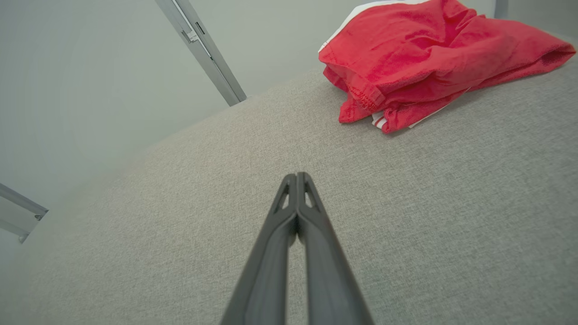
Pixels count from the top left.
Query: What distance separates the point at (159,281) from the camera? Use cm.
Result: 21.4 centimetres
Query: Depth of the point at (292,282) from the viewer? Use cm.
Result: 16.7 centimetres
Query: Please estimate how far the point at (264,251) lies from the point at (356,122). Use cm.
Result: 20.7 centimetres
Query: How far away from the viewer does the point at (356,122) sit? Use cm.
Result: 24.3 centimetres
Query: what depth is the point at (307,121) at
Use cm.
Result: 27.8 centimetres
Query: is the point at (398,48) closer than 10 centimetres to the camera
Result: no
